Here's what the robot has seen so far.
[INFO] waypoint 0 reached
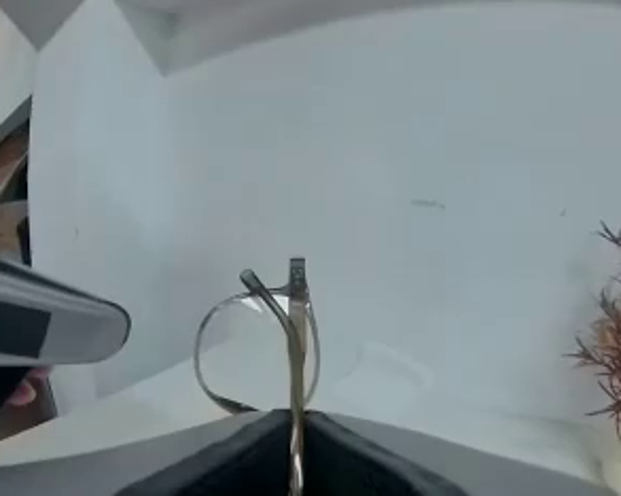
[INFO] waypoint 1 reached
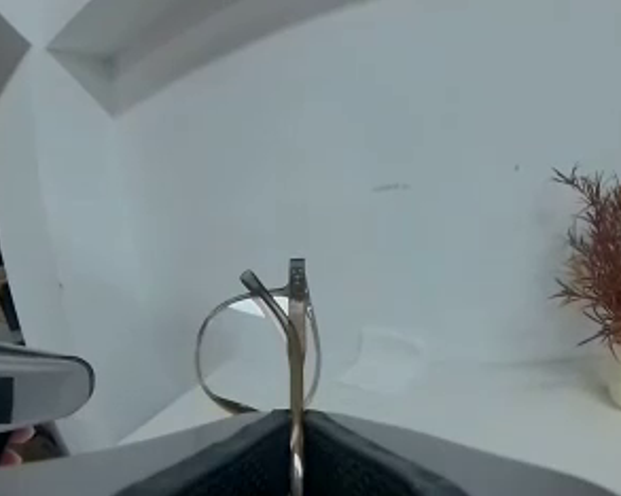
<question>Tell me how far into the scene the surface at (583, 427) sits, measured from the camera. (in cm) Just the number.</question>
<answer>26.3</answer>
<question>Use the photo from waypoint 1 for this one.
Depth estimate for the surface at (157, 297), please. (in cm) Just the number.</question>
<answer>67.7</answer>
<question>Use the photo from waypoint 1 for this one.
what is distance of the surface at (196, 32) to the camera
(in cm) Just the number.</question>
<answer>52.1</answer>
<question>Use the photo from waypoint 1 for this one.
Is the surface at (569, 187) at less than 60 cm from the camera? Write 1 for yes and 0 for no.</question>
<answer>1</answer>
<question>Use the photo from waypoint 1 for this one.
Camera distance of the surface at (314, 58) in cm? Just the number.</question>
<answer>45.2</answer>
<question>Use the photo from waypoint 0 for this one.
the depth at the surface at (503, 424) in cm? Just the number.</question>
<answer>35.9</answer>
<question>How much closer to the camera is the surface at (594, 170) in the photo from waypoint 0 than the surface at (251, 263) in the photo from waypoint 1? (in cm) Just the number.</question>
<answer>25.3</answer>
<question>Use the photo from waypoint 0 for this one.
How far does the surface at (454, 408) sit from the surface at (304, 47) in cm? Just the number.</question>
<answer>60.0</answer>
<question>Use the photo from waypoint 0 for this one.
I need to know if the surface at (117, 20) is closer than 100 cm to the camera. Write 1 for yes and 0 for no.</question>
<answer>1</answer>
